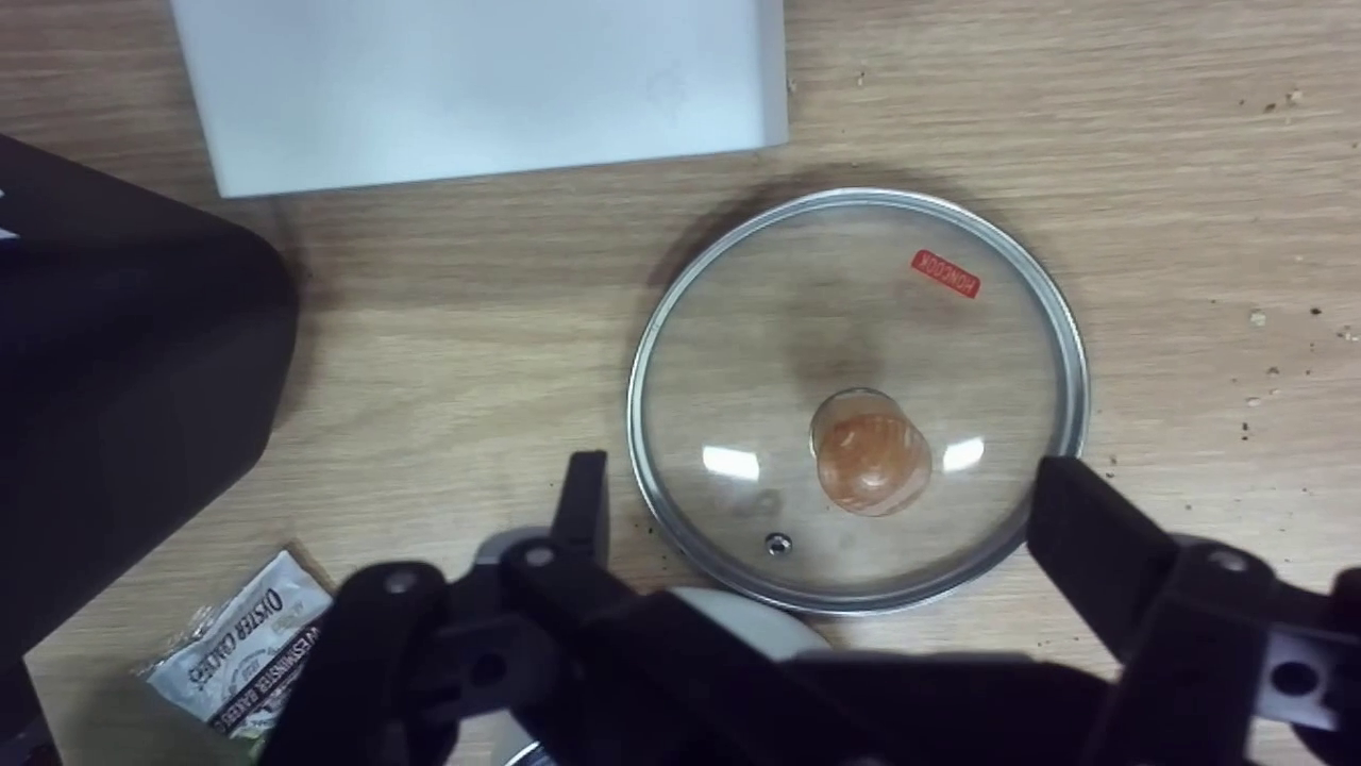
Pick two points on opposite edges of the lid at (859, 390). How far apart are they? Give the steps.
Actual span ≈ 17.1 cm
Opposite edges: (732, 586), (974, 216)
Span in pixels = √((974 − 732)² + (586 − 216)²) = 442 px
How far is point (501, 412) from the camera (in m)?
0.315
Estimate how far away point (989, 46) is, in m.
0.266
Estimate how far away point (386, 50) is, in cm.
22.1
